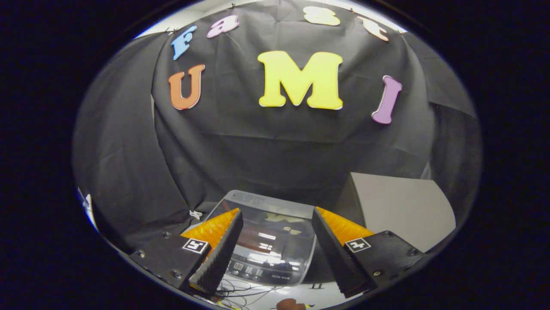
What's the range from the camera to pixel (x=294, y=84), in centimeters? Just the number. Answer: 25
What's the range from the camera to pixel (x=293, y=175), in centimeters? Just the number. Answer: 37
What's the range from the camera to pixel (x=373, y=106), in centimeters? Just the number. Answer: 24
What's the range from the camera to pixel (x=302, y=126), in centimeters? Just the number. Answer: 30
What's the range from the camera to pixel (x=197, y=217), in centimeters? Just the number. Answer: 44
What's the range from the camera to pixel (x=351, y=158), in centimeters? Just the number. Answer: 32
